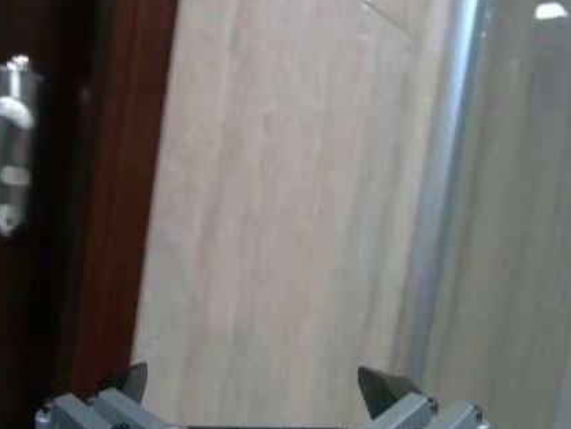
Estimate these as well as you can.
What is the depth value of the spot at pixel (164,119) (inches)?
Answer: 18.2
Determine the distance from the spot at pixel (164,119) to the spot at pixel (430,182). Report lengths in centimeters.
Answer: 47.1
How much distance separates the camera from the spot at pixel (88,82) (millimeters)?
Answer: 431
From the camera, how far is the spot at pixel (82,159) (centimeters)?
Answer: 42.4
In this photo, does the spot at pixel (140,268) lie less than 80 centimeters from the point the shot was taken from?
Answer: Yes
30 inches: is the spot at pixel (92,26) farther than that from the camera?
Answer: No
